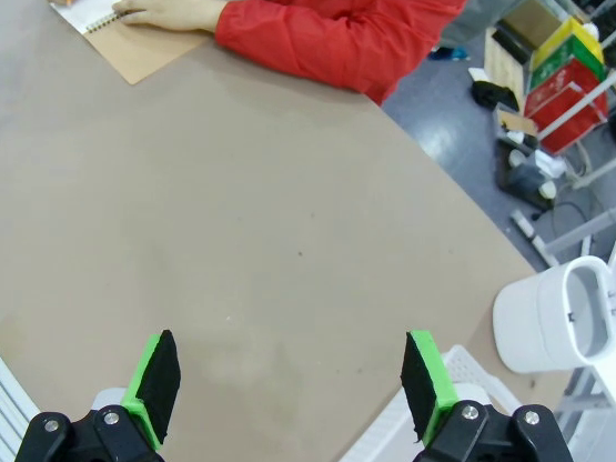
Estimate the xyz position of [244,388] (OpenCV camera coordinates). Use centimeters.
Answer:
(-6.7, 16.8, 40.5)

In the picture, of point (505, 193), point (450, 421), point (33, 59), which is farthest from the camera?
point (505, 193)

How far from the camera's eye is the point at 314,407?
41.7 cm

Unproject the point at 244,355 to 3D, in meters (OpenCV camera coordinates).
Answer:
(-0.068, 0.135, 0.417)

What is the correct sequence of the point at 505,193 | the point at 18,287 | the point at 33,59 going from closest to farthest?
the point at 18,287 < the point at 33,59 < the point at 505,193

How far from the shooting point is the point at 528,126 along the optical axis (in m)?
1.888

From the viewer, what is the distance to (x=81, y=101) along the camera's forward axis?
1.511ft

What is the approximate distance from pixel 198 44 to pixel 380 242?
383mm

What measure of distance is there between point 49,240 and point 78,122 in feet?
0.527

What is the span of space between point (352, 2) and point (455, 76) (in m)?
1.617

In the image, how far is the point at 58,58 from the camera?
1.547ft

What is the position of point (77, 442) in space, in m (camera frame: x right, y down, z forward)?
(-0.059, 0.055, 0.082)

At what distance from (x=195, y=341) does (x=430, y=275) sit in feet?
0.986

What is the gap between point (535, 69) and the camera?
2147mm

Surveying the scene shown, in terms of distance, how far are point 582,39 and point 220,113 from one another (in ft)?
7.887

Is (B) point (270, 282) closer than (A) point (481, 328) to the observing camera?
Yes

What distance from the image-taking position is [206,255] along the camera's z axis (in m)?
0.441

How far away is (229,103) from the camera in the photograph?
51.4cm

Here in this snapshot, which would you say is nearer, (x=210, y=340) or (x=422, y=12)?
(x=210, y=340)

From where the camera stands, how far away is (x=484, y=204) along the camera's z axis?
172.3 centimetres

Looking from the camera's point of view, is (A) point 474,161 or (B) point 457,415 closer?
(B) point 457,415

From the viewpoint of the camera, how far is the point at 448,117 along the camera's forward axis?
183.5cm

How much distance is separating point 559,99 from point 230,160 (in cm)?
197.7
